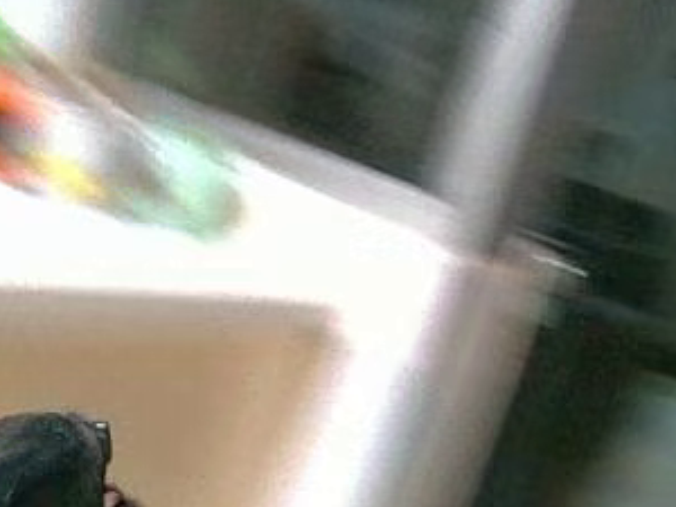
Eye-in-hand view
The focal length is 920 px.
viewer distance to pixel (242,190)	34 inches
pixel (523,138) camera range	33 inches
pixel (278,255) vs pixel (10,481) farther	pixel (278,255)
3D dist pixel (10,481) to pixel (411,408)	30 inches
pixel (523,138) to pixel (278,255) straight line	10 inches
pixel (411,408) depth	32 inches
